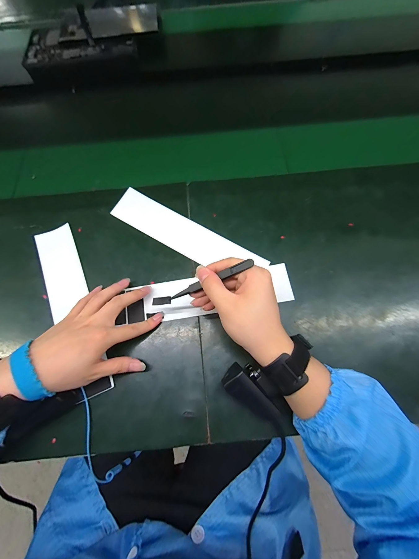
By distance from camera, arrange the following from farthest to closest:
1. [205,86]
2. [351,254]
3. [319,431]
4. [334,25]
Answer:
[334,25], [205,86], [351,254], [319,431]

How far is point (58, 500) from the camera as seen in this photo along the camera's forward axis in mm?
382

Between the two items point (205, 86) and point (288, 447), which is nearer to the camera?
point (288, 447)

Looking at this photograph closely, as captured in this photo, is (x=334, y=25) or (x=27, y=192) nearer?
(x=27, y=192)

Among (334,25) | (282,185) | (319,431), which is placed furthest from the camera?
(334,25)

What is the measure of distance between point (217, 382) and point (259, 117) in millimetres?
565

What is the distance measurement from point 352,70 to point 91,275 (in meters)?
0.696

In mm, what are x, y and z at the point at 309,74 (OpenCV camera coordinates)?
(227, -464, 529)

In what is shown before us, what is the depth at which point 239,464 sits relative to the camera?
400 mm

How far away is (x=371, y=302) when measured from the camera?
0.328 meters

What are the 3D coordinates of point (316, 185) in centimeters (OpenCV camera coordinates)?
(18.0, -15.8, 39.3)

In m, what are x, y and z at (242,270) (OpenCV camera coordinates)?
(0.036, -0.010, 0.256)

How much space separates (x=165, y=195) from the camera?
394 millimetres

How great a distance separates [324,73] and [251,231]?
46.0 centimetres

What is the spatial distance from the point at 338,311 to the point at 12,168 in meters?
0.620

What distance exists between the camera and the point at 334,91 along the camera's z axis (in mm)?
524

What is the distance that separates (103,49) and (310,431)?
32.61 inches

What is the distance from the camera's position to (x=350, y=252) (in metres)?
0.352

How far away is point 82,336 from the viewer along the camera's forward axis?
0.876 feet

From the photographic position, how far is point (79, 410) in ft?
0.971

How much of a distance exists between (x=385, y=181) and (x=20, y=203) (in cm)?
62.3

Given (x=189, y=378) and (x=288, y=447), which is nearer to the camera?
(x=189, y=378)

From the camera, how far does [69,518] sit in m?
0.362
